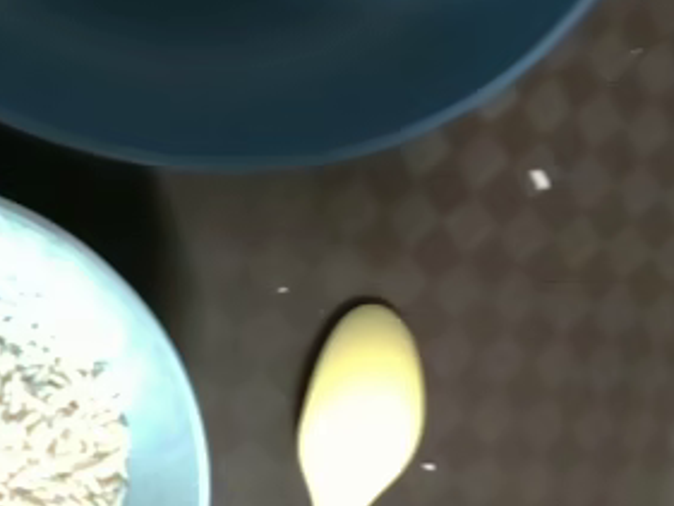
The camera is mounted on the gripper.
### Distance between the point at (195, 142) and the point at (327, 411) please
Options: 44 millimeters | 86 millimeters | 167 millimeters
86 millimeters

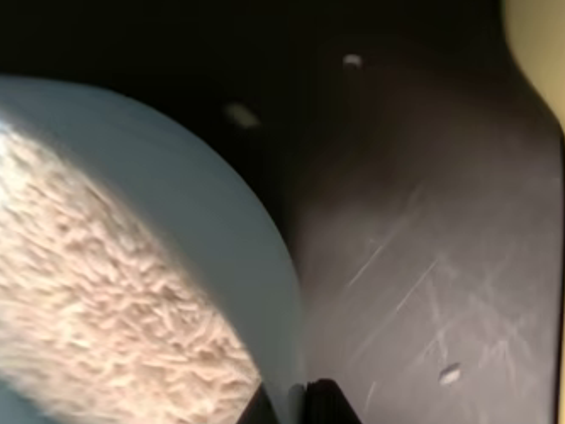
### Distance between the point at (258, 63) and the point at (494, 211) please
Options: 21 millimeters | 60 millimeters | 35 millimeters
60 millimeters

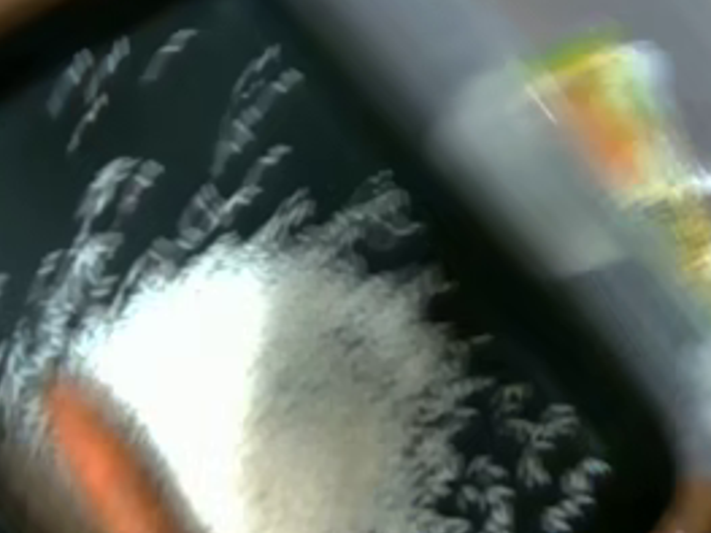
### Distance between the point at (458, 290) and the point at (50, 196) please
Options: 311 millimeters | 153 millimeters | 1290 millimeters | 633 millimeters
153 millimeters

